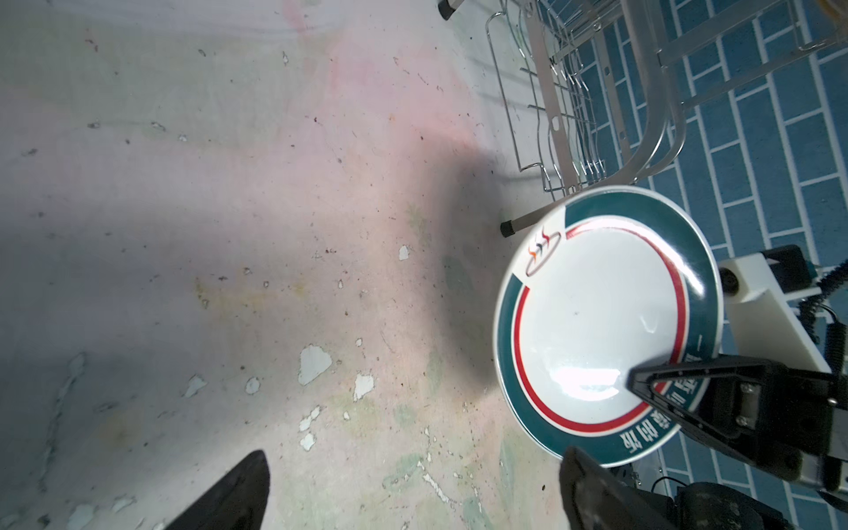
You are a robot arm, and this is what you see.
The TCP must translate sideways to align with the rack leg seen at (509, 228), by 103 mm right.
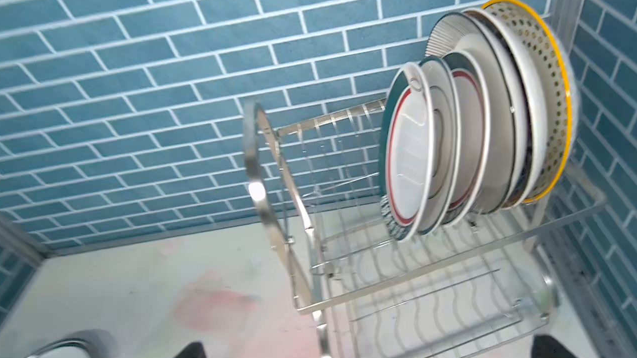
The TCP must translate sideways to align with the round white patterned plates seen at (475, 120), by 104 mm right.
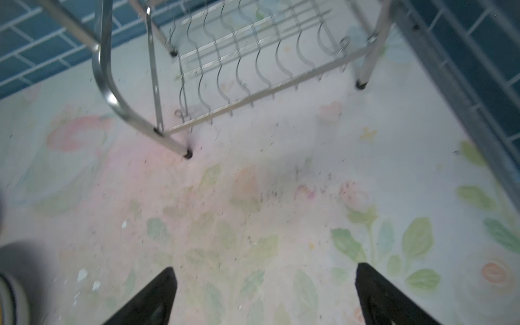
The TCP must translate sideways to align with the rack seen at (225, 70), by 76 mm left.
